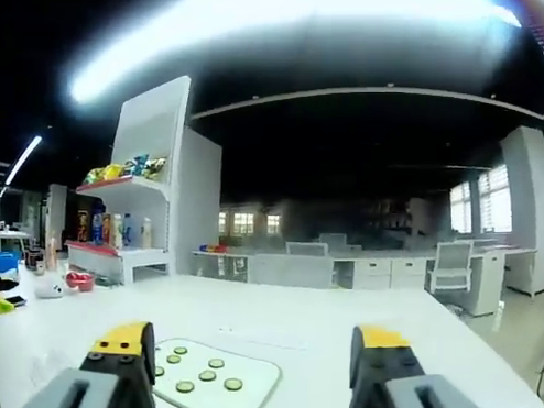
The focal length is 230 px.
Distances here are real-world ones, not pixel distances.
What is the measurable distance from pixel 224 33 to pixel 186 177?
6.864 feet

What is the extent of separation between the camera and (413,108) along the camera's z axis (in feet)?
9.025

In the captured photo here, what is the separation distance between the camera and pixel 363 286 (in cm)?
214.8

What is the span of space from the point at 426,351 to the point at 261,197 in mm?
4153

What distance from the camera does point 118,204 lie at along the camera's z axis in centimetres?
134.4

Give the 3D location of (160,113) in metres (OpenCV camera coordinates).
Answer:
(-0.759, -0.638, 1.389)

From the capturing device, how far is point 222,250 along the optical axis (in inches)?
113.91

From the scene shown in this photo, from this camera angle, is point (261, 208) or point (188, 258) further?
point (261, 208)

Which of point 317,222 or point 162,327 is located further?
point 317,222

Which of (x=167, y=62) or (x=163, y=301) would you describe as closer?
(x=163, y=301)

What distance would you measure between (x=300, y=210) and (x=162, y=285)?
3.414 metres

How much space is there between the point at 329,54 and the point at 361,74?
0.491 meters

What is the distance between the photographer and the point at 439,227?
351.8cm

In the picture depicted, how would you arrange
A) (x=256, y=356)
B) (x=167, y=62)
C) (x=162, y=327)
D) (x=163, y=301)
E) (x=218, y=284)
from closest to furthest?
1. (x=256, y=356)
2. (x=162, y=327)
3. (x=163, y=301)
4. (x=218, y=284)
5. (x=167, y=62)

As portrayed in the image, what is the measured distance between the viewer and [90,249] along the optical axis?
0.956 meters

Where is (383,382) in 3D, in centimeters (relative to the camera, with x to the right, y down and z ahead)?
(3.8, 5.6, 5.2)

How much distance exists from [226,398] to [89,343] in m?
0.355

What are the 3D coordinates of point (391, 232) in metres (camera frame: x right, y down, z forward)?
(2.142, 0.482, 3.746)

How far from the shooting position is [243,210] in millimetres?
4466

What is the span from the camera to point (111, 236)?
981mm

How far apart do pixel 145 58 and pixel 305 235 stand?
3714 millimetres

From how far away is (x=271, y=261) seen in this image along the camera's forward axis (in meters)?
1.232

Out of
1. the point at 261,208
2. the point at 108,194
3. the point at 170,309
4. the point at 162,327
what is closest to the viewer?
the point at 162,327
